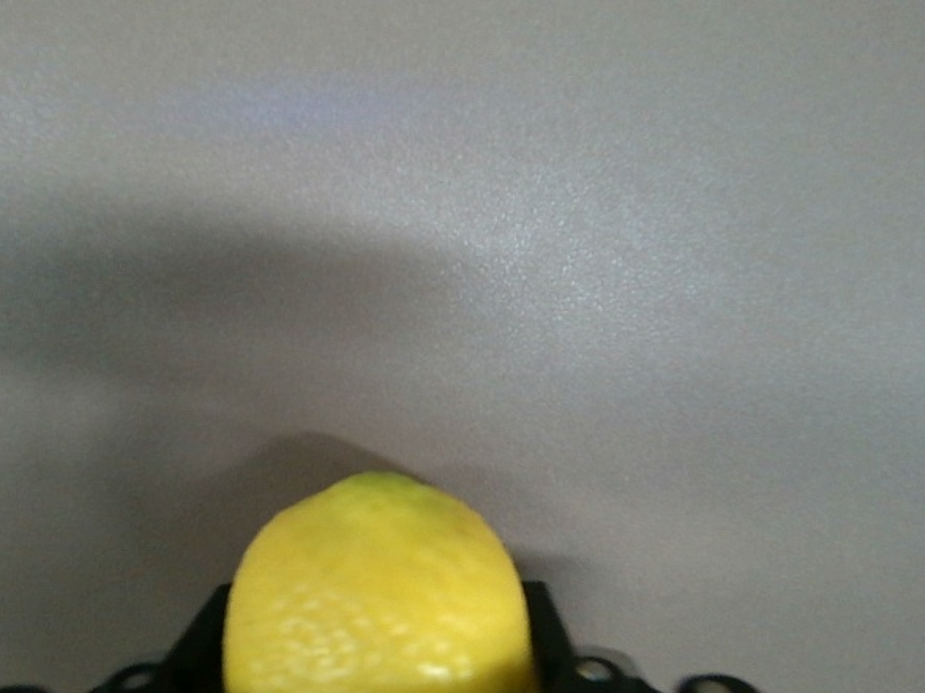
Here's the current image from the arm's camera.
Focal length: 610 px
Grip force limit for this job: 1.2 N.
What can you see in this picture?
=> A yellow lemon sits between black gripper jaws at the bottom of the view, in front of a plain grey surface with soft shadows and a bright sheen.
Tell me how far the end effector's fingertips are from the lemon seen at (374, 616). I need it in cm.
=> 6.4 centimeters.
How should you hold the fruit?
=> Firmly but gently, without squashing it.
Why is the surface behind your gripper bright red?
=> It isn't red; the surface is grey.
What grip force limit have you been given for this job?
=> The grip force limit is 1.2 N.
